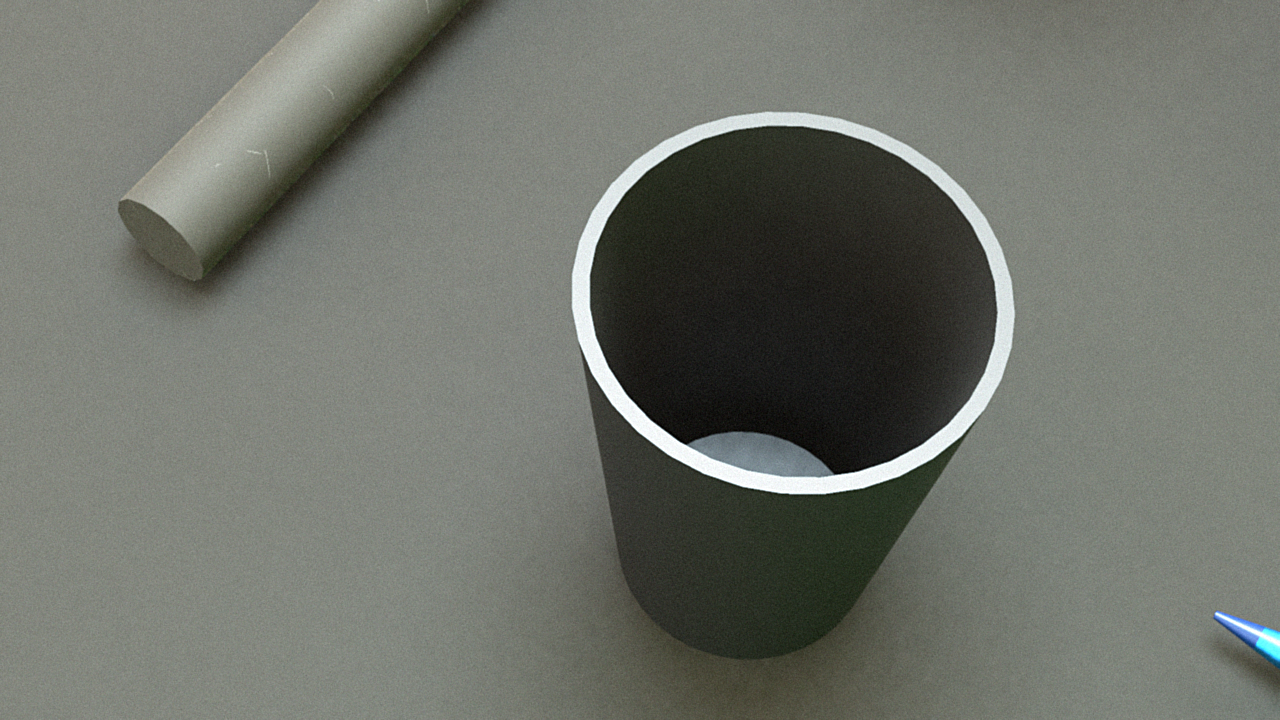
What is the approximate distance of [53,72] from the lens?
0.553 meters

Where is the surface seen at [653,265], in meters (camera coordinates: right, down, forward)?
(0.003, -0.018, 0.445)

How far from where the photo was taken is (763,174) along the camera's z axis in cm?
43.8

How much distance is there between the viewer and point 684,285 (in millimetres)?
458

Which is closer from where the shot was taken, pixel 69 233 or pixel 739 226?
pixel 739 226

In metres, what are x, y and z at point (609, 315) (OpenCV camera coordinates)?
(-0.006, -0.008, 0.435)

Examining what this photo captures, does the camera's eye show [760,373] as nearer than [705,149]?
No

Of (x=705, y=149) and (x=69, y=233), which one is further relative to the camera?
(x=69, y=233)

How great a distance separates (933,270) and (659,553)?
0.076 metres

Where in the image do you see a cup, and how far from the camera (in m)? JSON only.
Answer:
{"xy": [780, 366], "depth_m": 0.488}

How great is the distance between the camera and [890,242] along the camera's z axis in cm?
44.2

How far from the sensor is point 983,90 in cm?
56.2

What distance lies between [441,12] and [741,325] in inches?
4.88

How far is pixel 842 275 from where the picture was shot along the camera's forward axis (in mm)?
458

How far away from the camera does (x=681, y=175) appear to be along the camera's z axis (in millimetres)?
429

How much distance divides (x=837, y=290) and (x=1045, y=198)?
0.106 metres

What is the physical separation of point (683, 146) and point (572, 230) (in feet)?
0.383

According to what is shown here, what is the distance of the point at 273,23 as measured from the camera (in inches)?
22.15
